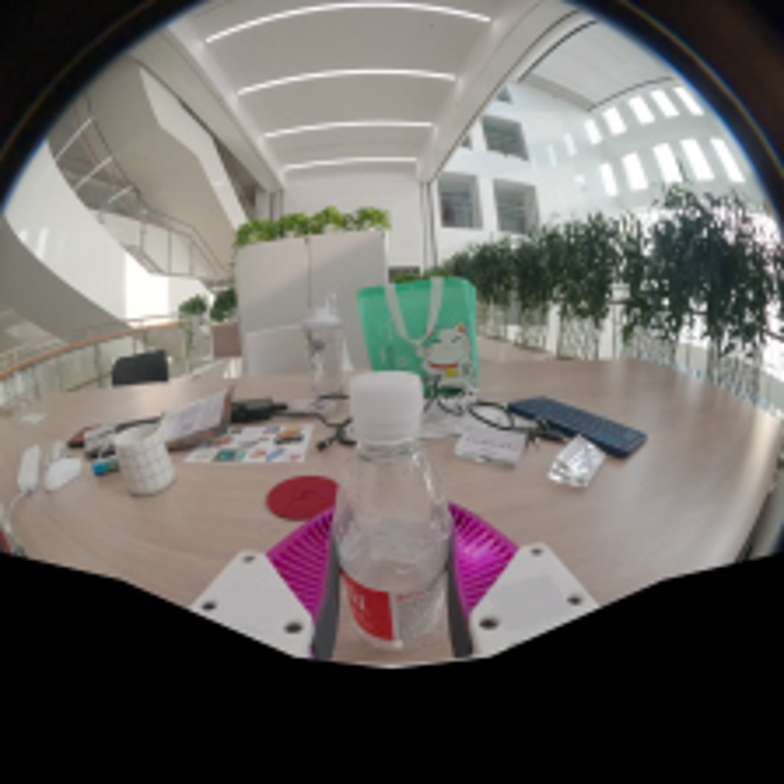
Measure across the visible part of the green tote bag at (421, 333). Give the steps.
Real size ~ 24.2 cm
Edges: (364, 337), (475, 331)
Size in pixels = sqrt((475 - 364)**2 + (337 - 331)**2) = 111 px
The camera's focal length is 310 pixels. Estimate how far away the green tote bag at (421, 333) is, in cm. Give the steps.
Depth = focal length * real size / size in pixels = 310 * 24.2 / 111 = 67.6 cm
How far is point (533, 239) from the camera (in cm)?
279.7
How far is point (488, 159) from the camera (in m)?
5.11
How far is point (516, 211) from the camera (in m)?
5.53
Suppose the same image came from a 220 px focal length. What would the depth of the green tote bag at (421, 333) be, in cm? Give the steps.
Depth = focal length * real size / size in pixels = 220 * 24.2 / 111 = 48.0 cm
